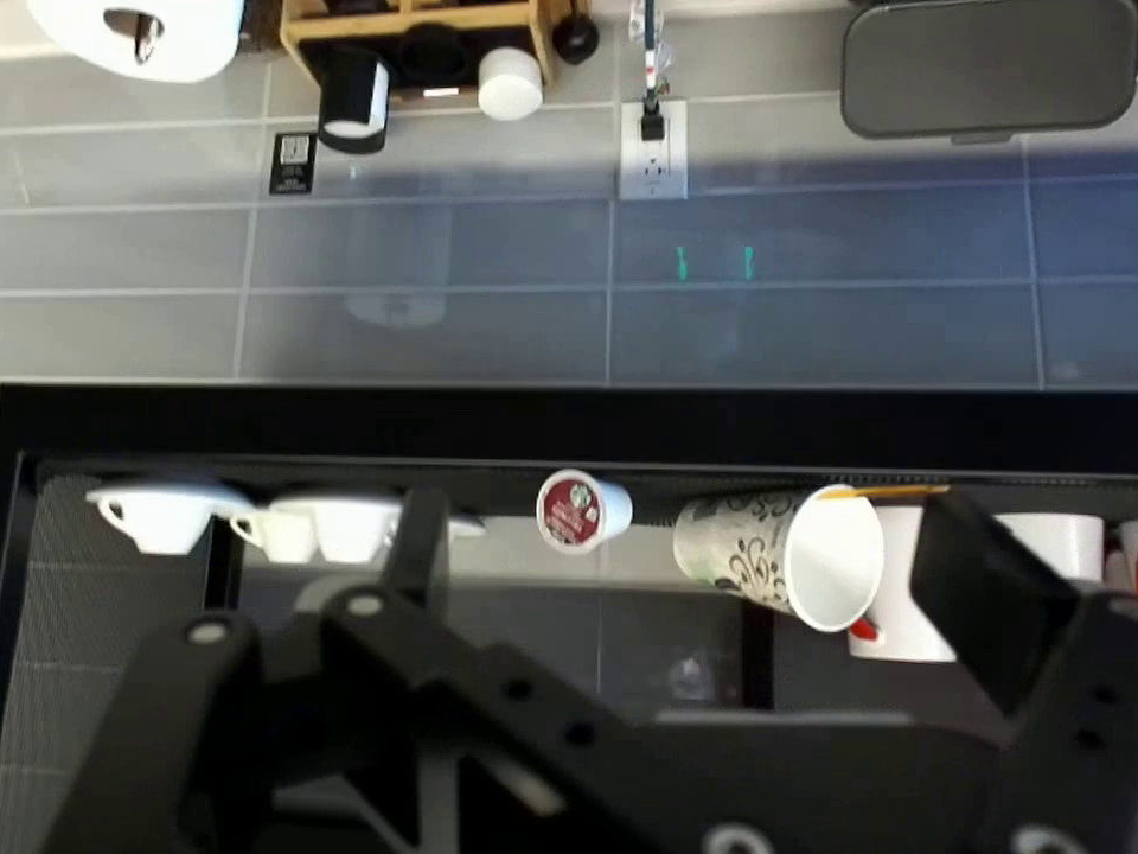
Prompt: Going to the coffee pod after the cup, would the gripper head left or right?
a: left b: right
Response: a: left

Prompt: Tapping the coffee pod on its left side as the camera sees it: will that move the coffee pod away from the cup?
a: no b: yes
Response: a: no

